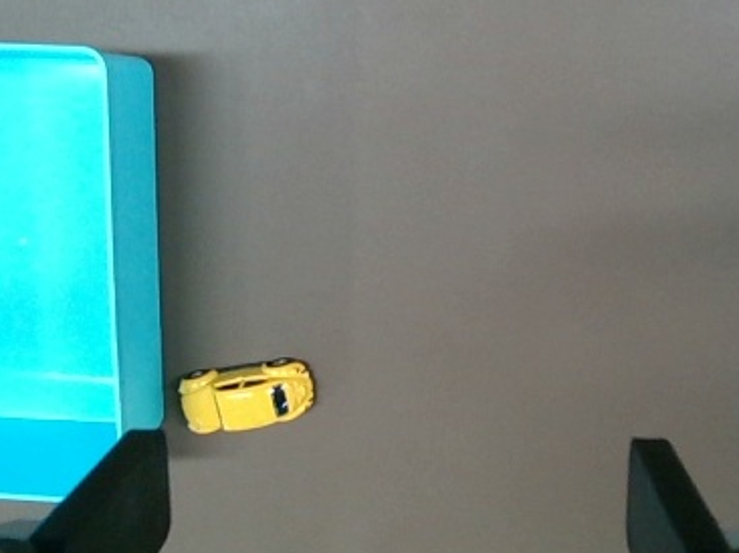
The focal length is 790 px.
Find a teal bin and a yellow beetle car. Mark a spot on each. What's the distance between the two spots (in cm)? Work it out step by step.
Teal bin: at (136, 241), depth ≈ 56.3 cm
Yellow beetle car: at (247, 398), depth ≈ 60.5 cm
Offset across the image ≈ 14.3 cm
Depth offset = 60.5 - 56.3 = 4.2 cm
Total distance = √(offset across the image² + depth offset²) = √(14.3² + 4.2²) = 14.9 cm
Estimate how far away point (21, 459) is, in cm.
58.5
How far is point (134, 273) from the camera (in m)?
0.562
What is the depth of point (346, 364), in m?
0.632
